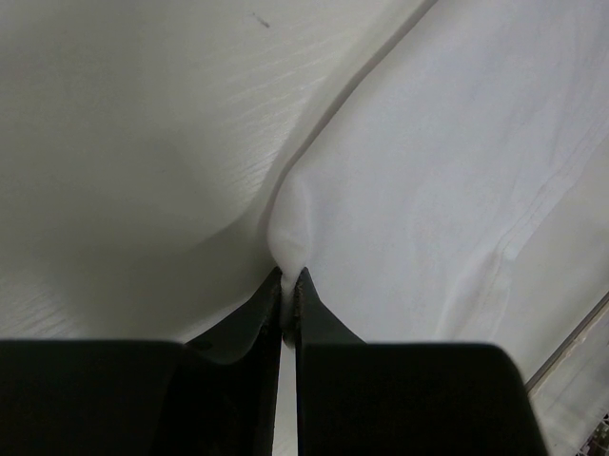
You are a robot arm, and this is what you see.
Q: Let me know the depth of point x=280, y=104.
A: approximately 12.2 centimeters
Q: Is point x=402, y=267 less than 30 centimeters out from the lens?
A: yep
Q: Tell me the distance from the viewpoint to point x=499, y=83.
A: approximately 18.1 centimeters
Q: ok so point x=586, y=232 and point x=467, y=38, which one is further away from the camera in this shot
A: point x=586, y=232
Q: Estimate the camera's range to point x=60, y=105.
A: approximately 9.1 centimeters
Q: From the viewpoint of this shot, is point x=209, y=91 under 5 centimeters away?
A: nope
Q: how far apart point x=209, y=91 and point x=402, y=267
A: approximately 12.6 centimeters
